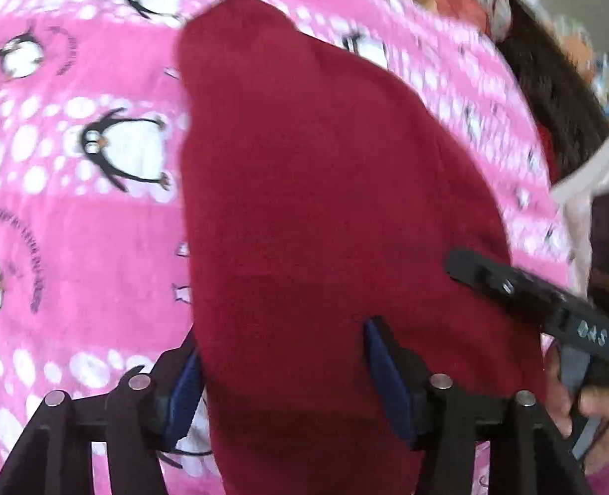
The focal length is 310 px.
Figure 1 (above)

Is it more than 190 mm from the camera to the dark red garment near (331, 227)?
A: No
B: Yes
A
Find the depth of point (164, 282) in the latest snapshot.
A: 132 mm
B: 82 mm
A
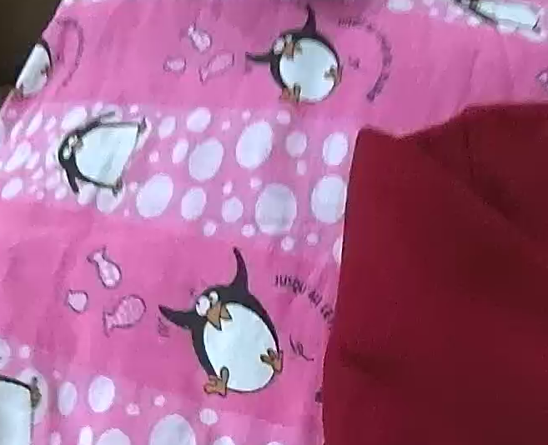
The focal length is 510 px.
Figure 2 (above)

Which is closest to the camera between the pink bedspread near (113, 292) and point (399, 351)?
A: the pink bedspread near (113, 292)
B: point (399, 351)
B
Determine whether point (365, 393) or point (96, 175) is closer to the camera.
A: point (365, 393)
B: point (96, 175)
A
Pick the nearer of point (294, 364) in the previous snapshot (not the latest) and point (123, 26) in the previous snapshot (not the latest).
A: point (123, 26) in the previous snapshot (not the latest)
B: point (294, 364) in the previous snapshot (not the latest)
B
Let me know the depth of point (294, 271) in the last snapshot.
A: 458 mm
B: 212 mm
B
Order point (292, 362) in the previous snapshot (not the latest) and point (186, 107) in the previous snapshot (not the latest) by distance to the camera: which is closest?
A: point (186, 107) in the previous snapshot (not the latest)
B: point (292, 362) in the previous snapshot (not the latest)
B
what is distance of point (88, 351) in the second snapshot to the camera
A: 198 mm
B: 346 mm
A
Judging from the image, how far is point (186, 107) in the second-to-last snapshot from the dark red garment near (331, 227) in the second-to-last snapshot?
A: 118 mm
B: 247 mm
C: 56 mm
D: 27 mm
A
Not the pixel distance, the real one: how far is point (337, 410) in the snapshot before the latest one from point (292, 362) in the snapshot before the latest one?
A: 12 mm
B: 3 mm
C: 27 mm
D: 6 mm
C
